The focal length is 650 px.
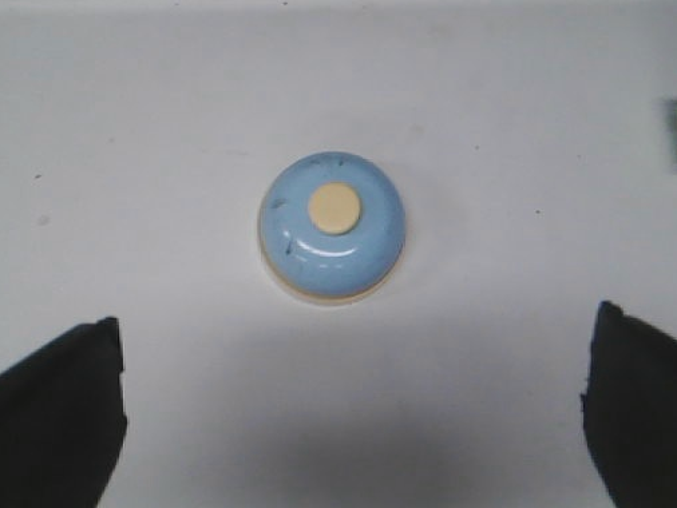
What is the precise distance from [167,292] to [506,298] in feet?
0.472

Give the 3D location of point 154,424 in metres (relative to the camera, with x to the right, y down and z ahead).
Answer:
(-0.073, 0.067, 0.268)

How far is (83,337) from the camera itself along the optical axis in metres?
0.094

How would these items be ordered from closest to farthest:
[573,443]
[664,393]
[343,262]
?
[664,393], [343,262], [573,443]

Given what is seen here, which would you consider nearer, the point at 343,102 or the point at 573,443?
the point at 573,443

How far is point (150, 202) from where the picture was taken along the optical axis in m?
0.284

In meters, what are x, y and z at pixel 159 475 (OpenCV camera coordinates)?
(-0.069, 0.085, 0.264)

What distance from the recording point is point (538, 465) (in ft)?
0.890

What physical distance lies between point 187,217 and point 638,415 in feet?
0.738

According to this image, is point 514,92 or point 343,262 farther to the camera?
point 514,92

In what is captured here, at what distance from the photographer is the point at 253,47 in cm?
30.2

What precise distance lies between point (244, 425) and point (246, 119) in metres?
0.132

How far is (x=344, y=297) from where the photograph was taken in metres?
0.267

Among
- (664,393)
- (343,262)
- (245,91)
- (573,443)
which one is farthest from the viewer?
(245,91)

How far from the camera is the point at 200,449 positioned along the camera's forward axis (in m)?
0.266

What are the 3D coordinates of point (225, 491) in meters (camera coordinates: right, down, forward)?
(-0.044, 0.092, 0.264)

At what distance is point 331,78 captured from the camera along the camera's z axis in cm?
30.1

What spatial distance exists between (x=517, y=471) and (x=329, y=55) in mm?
198

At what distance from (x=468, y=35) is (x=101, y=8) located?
0.568 feet

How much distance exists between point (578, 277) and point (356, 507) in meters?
0.134

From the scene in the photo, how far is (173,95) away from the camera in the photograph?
0.295m

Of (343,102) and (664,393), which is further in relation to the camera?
(343,102)

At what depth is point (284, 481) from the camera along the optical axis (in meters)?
0.266
